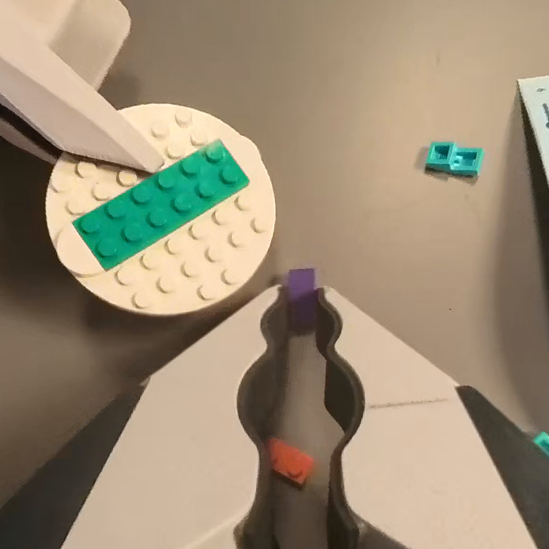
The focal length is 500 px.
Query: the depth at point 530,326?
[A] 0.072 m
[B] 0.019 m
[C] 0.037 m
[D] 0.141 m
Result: [D] 0.141 m
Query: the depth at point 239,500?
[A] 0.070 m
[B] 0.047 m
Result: [A] 0.070 m
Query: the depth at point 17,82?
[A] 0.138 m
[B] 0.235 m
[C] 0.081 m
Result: [A] 0.138 m
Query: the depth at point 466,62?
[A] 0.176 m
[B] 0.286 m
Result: [A] 0.176 m
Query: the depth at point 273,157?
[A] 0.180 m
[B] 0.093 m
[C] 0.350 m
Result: [A] 0.180 m
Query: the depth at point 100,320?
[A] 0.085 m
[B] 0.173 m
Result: [B] 0.173 m
